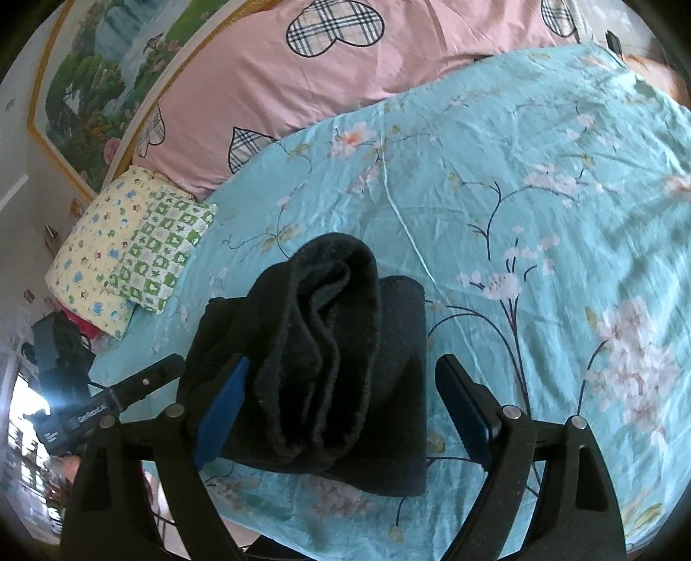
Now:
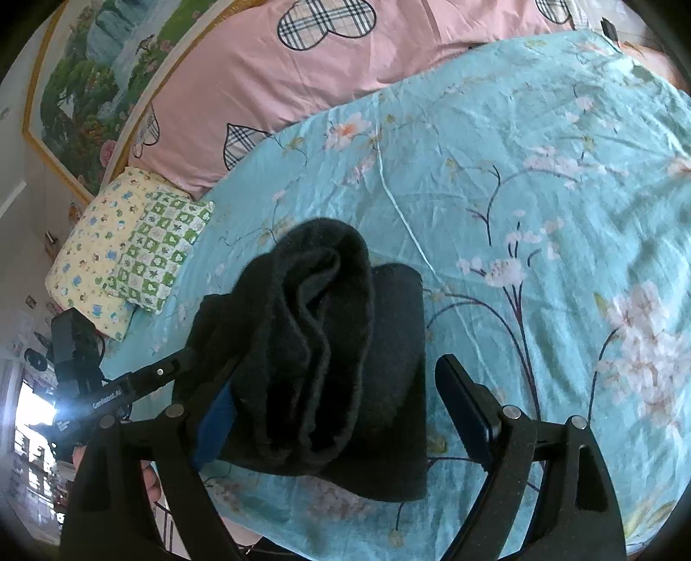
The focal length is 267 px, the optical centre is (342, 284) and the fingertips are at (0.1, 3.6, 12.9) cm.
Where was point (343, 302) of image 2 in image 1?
[352, 312]
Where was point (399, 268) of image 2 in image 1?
[404, 281]
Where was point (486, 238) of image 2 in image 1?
[485, 253]
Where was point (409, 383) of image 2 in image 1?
[411, 388]
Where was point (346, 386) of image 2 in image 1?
[354, 390]
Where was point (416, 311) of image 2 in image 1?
[419, 321]
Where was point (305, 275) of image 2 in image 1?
[317, 285]
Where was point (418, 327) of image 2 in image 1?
[420, 335]
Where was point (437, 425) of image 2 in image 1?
[436, 427]
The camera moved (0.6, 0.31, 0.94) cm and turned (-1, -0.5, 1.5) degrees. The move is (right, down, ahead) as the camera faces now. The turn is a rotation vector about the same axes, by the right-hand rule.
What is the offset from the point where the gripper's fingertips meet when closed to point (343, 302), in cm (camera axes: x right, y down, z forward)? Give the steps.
In image 1: (352, 312)
Lens distortion: small
Corrected for the turn = (352, 312) rotated by (1, 0.5, -1.5) degrees = (355, 307)
Shift in x = 355 - 343 = 12 px
Pixels from centre = 355 - 342 = 13 px
Depth = (focal length × move right - pixels from centre × move ahead) / shift = (267 × 0.6 - 13 × 0.94) / 12 = (160.2 - 12.22) / 12 = 147.98 / 12 = 12.3 cm
Right of the camera = (x - centre x) × depth / focal length = (343 - 342) × 12.3 / 267 = 0.0 cm
Down from the camera = (y - centre y) × depth / focal length = (302 - 284) × 12.3 / 267 = 0.8 cm
From the fingertips = (right, down, depth) - fingertips = (0.0, 0.8, 12.3) - (0.1, 3.6, 12.9) = (-0.1, -2.8, -0.6) cm
If I closed now, would that point be between the fingertips? no
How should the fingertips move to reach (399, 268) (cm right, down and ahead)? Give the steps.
In image 1: (404, 281)
Lens distortion: small
Corrected for the turn = (404, 281) rotated by (1, 0.5, -1.5) degrees = (406, 275)
Shift in x = 406 - 399 = 7 px, too small to triangulate
Depth ≈ 14.5 cm
Right of the camera = (x - centre x) × depth / focal length = (399 - 342) × 14.5 / 267 = 3.1 cm
Down from the camera = (y - centre y) × depth / focal length = (268 - 284) × 14.5 / 267 = -0.9 cm
From the fingertips = (right, down, depth) - fingertips = (3.1, -0.9, 14.5) - (0.1, 3.6, 12.9) = (3.0, -4.5, 1.6) cm
If I closed now, would that point be between the fingertips? no
